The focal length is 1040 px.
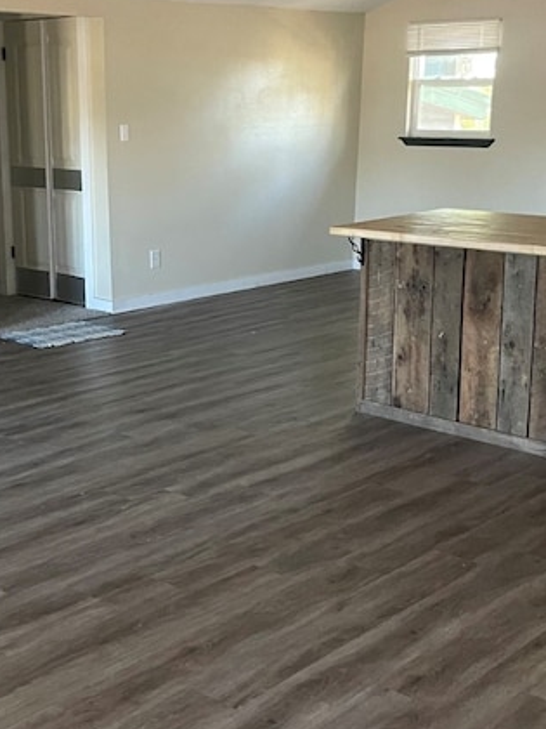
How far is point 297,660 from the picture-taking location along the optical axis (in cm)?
293

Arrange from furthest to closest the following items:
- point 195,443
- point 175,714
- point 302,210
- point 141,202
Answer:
1. point 302,210
2. point 141,202
3. point 195,443
4. point 175,714

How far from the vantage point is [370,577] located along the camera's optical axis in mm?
3441

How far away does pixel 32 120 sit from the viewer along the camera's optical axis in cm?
769

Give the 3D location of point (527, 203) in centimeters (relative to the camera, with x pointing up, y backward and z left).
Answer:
(126, -834, -199)

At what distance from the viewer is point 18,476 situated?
4.26 m

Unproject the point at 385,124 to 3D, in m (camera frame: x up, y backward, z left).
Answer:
(2.09, -9.13, -0.97)

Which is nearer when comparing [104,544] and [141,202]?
[104,544]

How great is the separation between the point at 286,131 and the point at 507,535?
545 centimetres

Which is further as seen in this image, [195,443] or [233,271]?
[233,271]

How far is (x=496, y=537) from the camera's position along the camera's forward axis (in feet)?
12.4

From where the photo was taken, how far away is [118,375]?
19.0 ft

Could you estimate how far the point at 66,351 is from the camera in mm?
6359

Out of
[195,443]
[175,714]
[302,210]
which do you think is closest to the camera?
[175,714]

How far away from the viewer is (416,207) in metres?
9.15

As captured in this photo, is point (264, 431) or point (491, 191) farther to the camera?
point (491, 191)

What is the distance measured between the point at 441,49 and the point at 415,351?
4.45 m

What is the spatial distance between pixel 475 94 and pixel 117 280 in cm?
333

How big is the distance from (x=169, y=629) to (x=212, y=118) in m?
5.54

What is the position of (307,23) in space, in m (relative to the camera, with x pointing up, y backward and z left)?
(2.80, -8.54, -0.28)

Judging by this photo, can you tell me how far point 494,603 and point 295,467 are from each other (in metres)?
1.29

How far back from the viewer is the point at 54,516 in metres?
3.87

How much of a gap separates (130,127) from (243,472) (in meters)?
3.81
